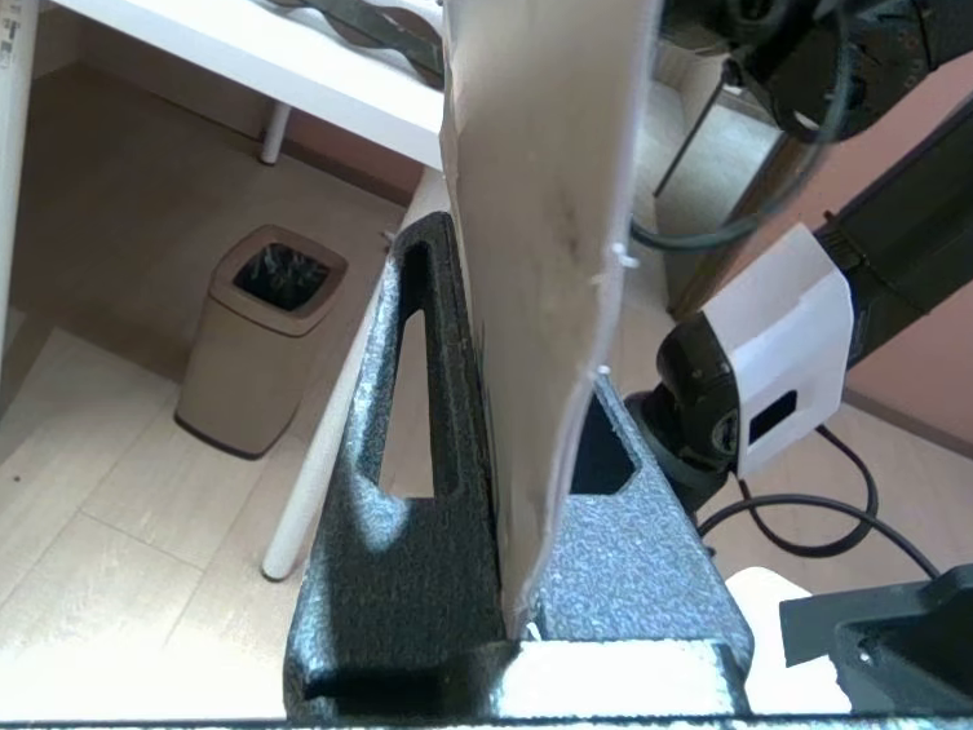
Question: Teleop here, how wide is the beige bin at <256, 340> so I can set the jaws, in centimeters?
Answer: 16.8 centimeters

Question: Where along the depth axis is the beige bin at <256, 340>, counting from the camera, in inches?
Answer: 46.3 inches

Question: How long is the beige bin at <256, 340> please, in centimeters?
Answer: 35.0 centimeters

